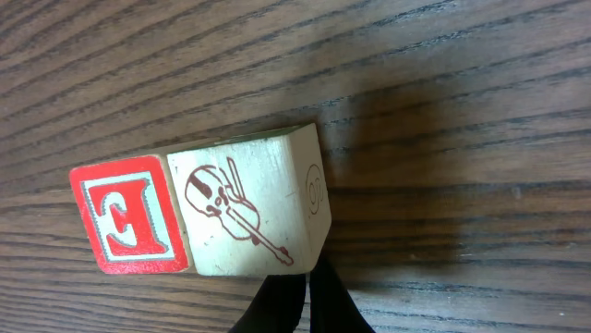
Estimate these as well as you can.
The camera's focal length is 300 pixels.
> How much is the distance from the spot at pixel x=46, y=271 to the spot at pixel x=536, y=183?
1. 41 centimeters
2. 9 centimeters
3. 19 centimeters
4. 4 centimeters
3
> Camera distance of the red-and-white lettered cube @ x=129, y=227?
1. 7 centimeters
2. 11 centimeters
1
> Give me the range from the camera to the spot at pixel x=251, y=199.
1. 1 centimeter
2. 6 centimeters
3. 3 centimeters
2
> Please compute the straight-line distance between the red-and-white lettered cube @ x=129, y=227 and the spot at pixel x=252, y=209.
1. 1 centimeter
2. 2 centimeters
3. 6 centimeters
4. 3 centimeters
4
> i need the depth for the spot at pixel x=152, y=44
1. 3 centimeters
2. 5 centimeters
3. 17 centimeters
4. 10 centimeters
4
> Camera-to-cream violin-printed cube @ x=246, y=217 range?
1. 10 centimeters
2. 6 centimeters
2
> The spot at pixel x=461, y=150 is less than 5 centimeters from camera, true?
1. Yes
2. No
2
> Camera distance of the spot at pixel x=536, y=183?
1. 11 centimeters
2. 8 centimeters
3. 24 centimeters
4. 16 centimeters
2
